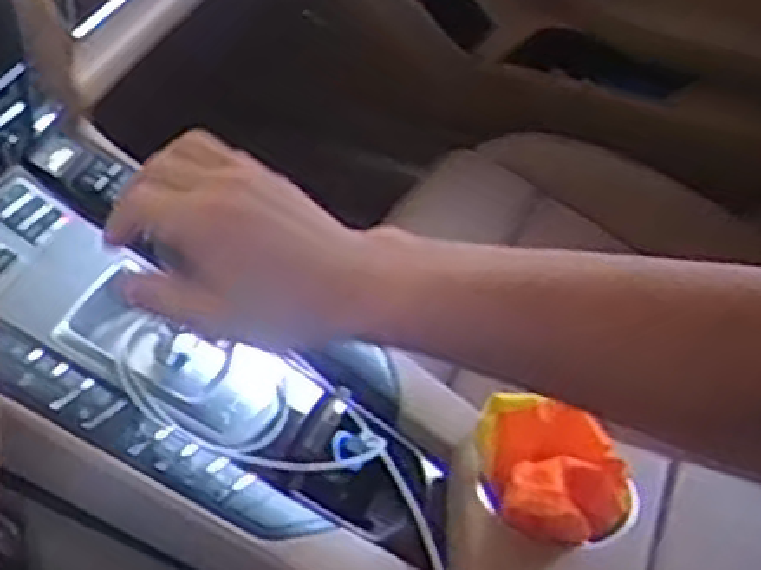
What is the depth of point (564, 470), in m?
0.662
